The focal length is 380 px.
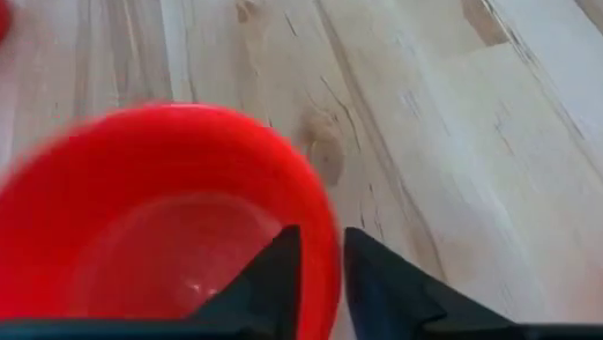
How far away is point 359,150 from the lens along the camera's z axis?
0.515 feet

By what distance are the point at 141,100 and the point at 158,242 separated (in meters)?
0.078

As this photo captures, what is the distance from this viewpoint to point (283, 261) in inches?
3.10

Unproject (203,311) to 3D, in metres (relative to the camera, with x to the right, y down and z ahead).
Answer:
(-0.016, 0.023, 0.059)

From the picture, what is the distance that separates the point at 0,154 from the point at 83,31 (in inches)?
2.99

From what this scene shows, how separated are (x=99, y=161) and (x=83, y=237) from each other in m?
0.027

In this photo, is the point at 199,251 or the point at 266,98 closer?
the point at 199,251

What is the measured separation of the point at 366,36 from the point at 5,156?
6.98 inches

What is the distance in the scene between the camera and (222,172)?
0.412 ft

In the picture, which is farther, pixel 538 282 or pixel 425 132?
pixel 425 132

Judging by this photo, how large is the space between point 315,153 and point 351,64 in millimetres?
49

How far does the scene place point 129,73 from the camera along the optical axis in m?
0.183

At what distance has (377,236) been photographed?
0.462 feet

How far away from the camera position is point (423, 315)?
0.060 meters

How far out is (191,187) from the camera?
130mm

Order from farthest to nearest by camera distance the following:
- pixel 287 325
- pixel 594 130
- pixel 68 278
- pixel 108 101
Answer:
pixel 108 101 → pixel 594 130 → pixel 68 278 → pixel 287 325

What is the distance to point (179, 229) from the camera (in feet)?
0.429

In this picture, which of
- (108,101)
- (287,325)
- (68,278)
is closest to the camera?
(287,325)

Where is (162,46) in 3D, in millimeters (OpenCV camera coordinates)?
(-70, -62, 189)

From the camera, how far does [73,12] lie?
0.672 ft

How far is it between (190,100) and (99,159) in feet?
0.215

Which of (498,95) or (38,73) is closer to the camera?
(498,95)

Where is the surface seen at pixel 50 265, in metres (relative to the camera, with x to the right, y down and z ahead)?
(-0.080, 0.030, 0.115)
